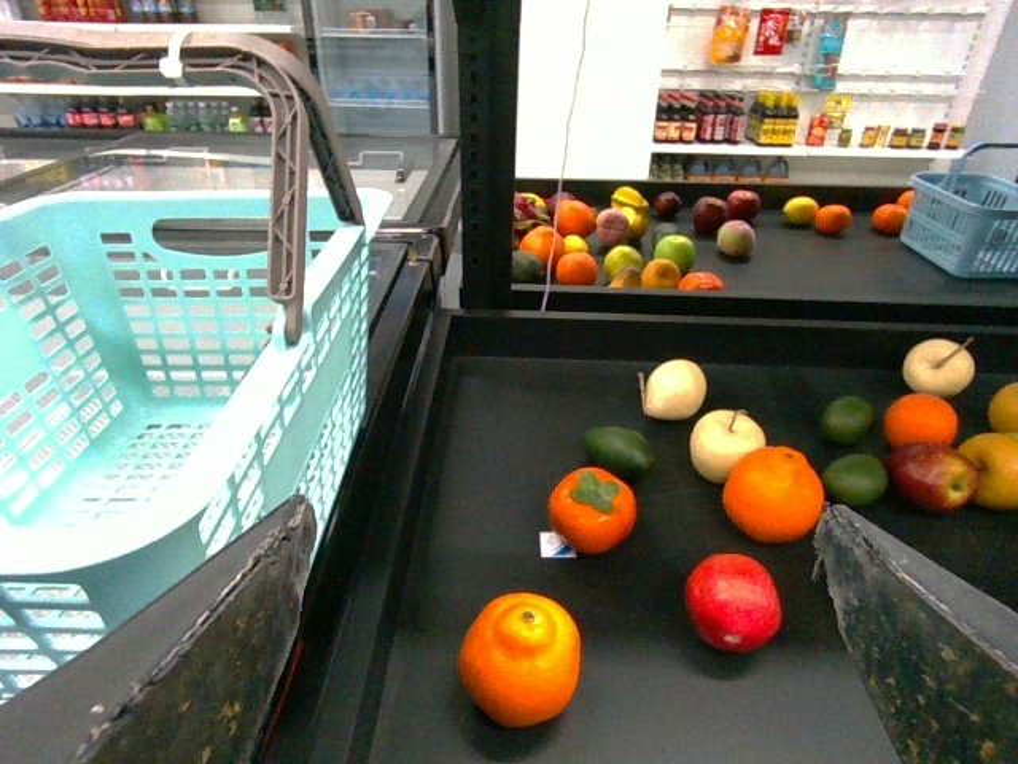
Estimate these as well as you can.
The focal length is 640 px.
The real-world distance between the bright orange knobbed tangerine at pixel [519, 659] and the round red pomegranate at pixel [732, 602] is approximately 18.8 cm.
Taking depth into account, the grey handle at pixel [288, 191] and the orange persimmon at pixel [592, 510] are 43.7 cm apart.
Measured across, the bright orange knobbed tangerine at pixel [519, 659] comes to 9.2 cm.
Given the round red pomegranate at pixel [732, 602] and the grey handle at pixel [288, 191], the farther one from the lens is the round red pomegranate.
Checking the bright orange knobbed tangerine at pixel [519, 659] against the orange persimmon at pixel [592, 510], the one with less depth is the bright orange knobbed tangerine.
